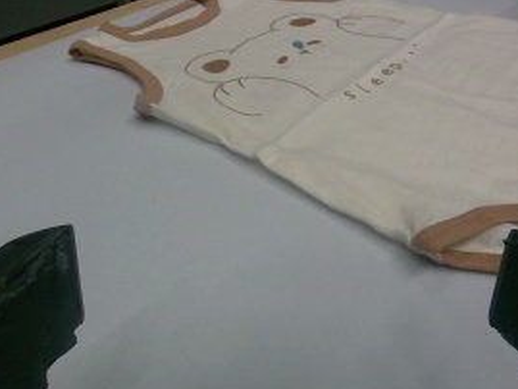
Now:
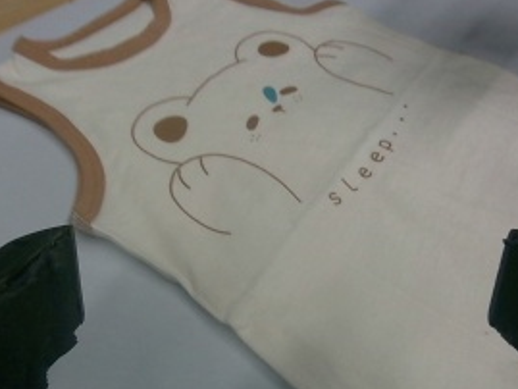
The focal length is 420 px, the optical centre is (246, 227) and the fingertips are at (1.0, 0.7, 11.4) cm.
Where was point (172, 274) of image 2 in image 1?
[211, 136]
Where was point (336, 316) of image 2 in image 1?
[346, 153]
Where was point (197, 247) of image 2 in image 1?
[233, 121]
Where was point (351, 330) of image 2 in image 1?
[360, 160]
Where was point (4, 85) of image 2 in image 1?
[92, 46]
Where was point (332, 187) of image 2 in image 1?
[347, 88]
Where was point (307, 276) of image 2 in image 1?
[323, 133]
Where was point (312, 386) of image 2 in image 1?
[322, 189]
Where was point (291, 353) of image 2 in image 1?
[306, 171]
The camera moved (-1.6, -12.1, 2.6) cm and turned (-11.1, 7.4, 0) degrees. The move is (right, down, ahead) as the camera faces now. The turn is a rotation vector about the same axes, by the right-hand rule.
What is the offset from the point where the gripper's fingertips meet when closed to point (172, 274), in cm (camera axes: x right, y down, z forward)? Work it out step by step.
Same point in image 1: (211, 136)
Lens distortion: small
Corrected for the turn = (211, 136) rotated by (11.1, -7.4, 0) degrees = (151, 43)
Shift in y = 43 - 274 = -231 px
Pixels from centre = 43 - 227 = -184 px
Depth = (focal length * move down - pixels from centre * move ahead) / shift = (420 * (-12.1) - (-184) * 2.6) / (-231) = (-5082 - (-478.4)) / (-231) = -4603.6 / (-231) = 19.9 cm
Right of the camera = (x - centre x) * depth / focal length = (172 - 246) * 19.9 / 420 = -3.5 cm
Down from the camera = (y - centre y) * depth / focal length = (274 - 227) * 19.9 / 420 = 2.2 cm
Offset = (right, down, depth) - fingertips = (-3.5, 2.2, 19.9) - (1.0, 0.7, 11.4) = (-4.5, 1.5, 8.5) cm
Would closing now pinch that exact spot? no
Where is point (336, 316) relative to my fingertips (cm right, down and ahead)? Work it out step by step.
Same point in image 1: (346, 153)
Lens distortion: small
Corrected for the turn = (346, 153) rotated by (11.1, -7.4, 0) degrees = (294, 68)
Shift in y = 68 - 316 = -248 px
Pixels from centre = 68 - 227 = -159 px
Depth = (focal length * move down - pixels from centre * move ahead) / shift = (420 * (-12.1) - (-159) * 2.6) / (-248) = (-5082 - (-413.4)) / (-248) = -4668.6 / (-248) = 18.8 cm
Right of the camera = (x - centre x) * depth / focal length = (336 - 246) * 18.8 / 420 = 4.0 cm
Down from the camera = (y - centre y) * depth / focal length = (316 - 227) * 18.8 / 420 = 4.0 cm
Offset = (right, down, depth) - fingertips = (4.0, 4.0, 18.8) - (1.0, 0.7, 11.4) = (3.0, 3.3, 7.4) cm
Would closing now pinch that exact spot? no
